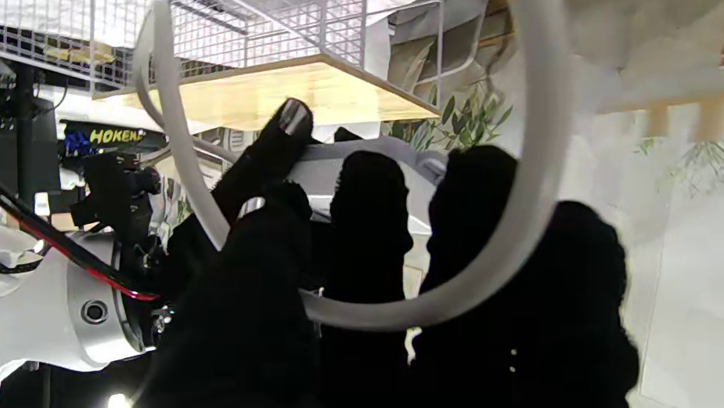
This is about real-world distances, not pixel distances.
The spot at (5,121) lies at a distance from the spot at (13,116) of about one inch.
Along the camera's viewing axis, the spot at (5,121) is forty-six inches out.
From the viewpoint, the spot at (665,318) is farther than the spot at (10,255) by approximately eleven inches.
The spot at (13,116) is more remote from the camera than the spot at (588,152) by twenty-two inches.
